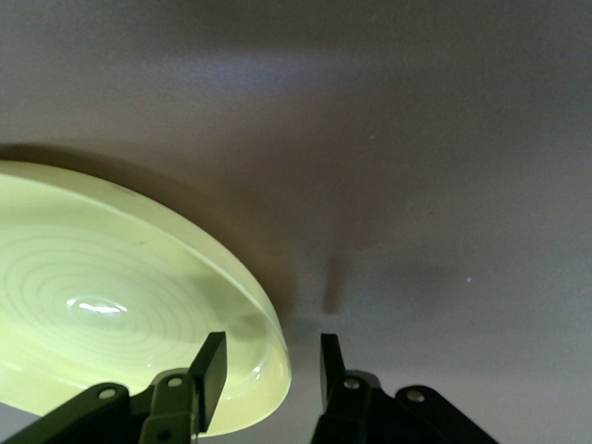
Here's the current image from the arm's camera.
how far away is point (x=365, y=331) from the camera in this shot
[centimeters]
It's 16.4 centimeters away.
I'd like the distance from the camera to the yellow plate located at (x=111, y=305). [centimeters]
About 15.9 centimeters.
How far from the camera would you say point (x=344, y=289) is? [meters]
Somewhere near 0.147 meters.
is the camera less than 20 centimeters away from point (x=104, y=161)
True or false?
true
